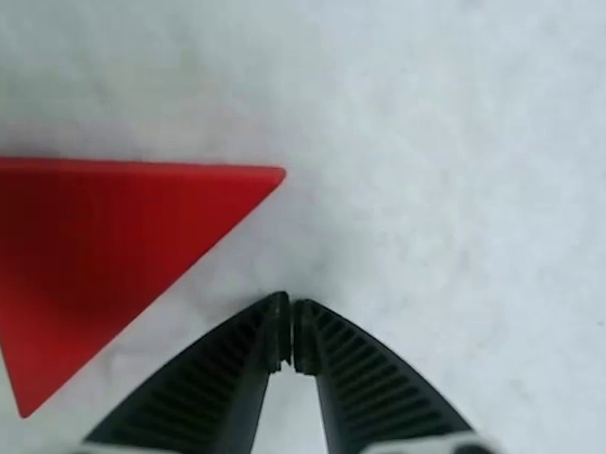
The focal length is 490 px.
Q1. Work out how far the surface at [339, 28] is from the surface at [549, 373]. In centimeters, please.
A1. 9.4 centimetres.

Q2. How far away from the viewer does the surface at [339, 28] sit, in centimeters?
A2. 9.1 centimetres.

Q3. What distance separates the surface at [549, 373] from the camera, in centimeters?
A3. 11.8 centimetres.

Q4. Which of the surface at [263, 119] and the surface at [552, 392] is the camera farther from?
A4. The surface at [552, 392].

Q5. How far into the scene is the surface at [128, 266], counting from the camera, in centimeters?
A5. 10.4 centimetres.

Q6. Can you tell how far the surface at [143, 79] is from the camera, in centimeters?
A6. 9.7 centimetres.

